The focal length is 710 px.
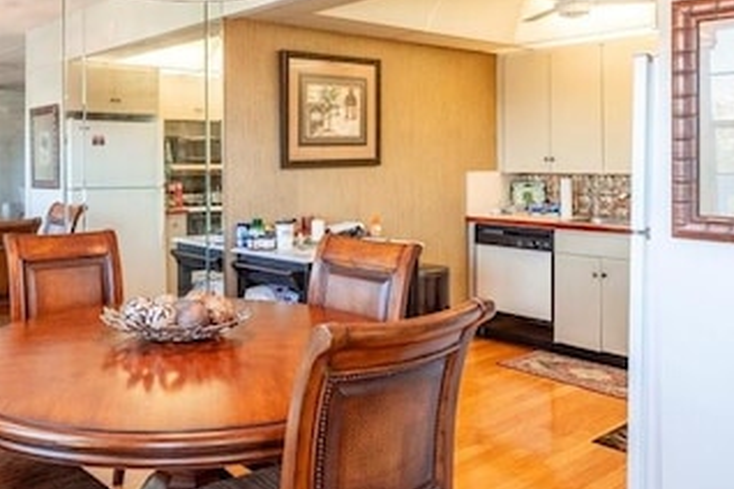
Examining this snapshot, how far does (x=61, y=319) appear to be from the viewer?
223 cm

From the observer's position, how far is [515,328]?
209 inches

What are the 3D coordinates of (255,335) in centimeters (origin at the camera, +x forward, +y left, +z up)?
(207, 33, -26)

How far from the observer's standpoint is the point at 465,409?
394cm

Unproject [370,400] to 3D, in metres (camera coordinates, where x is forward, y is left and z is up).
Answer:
(1.36, 0.00, -0.28)

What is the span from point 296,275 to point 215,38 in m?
1.45

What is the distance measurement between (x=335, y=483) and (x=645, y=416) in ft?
4.99

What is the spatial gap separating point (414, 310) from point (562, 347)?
5.07ft

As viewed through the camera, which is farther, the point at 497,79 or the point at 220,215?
the point at 497,79

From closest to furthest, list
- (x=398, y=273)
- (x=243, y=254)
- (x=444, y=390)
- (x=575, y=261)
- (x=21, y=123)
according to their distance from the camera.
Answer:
(x=444, y=390)
(x=398, y=273)
(x=21, y=123)
(x=243, y=254)
(x=575, y=261)

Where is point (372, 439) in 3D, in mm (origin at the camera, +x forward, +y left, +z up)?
(1395, -2, -362)

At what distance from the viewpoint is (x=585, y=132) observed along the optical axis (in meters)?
5.22

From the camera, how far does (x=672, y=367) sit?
2.37 metres

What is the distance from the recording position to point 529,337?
206 inches

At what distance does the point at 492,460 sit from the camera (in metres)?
3.32

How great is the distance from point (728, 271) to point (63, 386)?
6.05ft

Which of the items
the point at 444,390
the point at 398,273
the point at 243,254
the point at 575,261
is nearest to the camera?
the point at 444,390

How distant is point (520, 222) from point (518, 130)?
2.73 feet

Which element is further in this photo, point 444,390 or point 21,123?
point 21,123

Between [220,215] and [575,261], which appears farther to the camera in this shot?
[575,261]

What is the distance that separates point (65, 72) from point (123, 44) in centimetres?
47

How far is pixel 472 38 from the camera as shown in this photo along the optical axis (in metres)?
4.82

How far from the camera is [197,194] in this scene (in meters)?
4.15
